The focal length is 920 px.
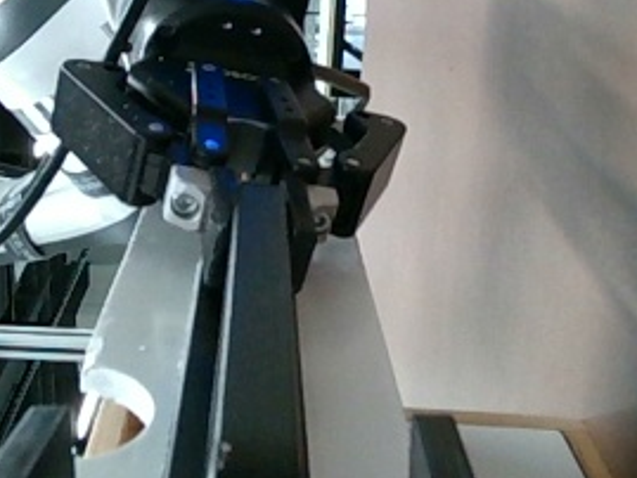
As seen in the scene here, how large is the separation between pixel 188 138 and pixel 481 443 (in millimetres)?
193

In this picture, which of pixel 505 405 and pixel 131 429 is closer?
pixel 131 429

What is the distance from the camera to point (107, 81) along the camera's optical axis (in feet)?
0.951

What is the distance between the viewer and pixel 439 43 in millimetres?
768

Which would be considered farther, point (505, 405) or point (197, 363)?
point (505, 405)

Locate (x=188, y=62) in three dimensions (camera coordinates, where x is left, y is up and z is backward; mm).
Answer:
(43, 58, -296)

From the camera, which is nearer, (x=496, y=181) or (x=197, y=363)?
(x=197, y=363)

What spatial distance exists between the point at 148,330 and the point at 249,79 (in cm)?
9.6

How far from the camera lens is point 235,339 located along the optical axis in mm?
170

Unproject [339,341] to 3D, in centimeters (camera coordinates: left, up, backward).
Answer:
(-0.6, -2.7, -24.9)

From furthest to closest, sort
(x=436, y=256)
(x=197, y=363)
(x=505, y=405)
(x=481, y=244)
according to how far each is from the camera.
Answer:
1. (x=436, y=256)
2. (x=481, y=244)
3. (x=505, y=405)
4. (x=197, y=363)

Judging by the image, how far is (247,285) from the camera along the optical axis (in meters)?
0.189

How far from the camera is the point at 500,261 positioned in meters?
0.560

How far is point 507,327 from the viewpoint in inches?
21.33

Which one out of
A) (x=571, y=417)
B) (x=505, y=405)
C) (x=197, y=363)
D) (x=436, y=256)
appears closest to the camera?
(x=197, y=363)

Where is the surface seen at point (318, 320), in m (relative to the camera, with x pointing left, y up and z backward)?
(0.000, -0.022, -0.257)

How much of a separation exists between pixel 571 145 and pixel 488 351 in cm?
19.4

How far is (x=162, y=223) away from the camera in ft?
0.929

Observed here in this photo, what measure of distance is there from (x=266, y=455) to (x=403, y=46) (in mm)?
847

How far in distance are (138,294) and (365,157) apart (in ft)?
0.313

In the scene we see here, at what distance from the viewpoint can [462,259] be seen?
26.23 inches

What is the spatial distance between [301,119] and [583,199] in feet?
0.636

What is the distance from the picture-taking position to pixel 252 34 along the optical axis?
0.300 metres
